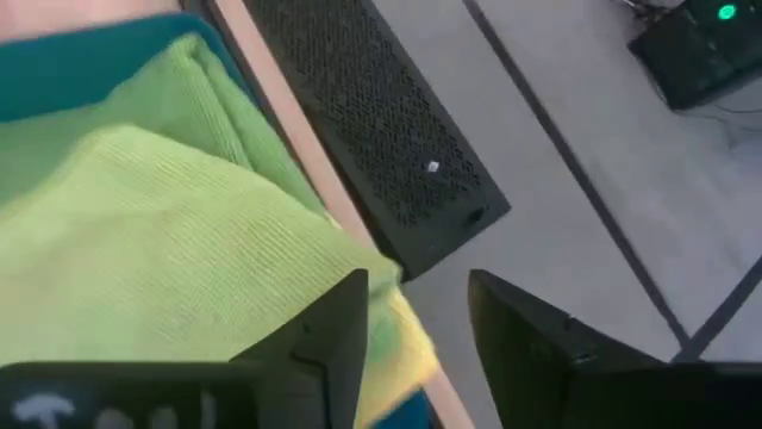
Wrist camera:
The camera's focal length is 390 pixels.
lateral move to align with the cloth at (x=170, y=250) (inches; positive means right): -3.4
